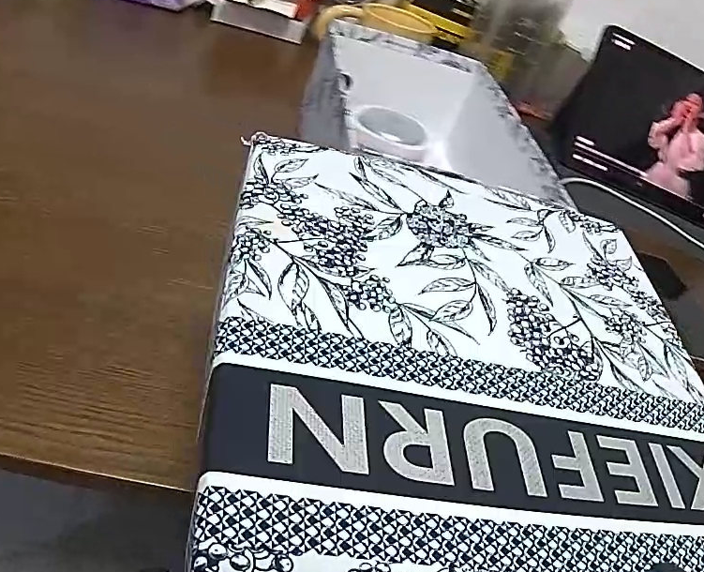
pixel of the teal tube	can't see any teal tube
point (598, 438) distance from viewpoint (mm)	158
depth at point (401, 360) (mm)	159
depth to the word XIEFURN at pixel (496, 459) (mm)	145
